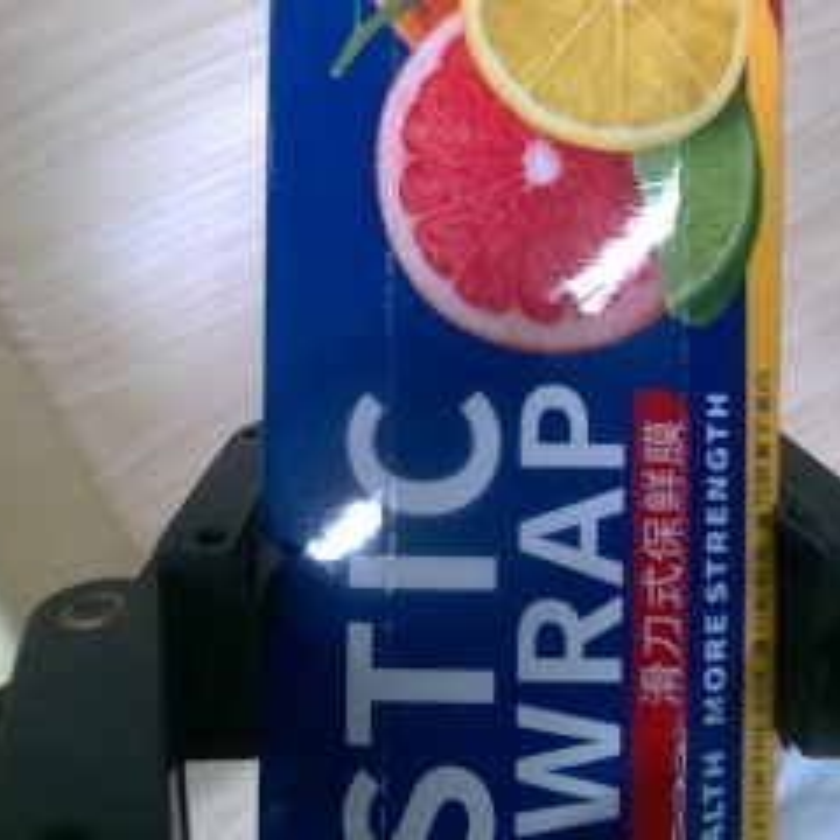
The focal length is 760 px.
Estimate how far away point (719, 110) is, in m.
0.08
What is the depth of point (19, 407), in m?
0.27
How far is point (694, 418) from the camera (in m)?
0.08
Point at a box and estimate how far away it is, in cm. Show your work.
Location: (523, 330)
Edge pixels: (268, 416), (776, 422)
Size in pixels = √((776 − 268)² + (422 − 416)²) = 508 px
Physical size ≈ 5.3 cm
Depth = focal length × physical size ÷ size in pixels = 760 × 5.3 ÷ 508 = 7.9 cm
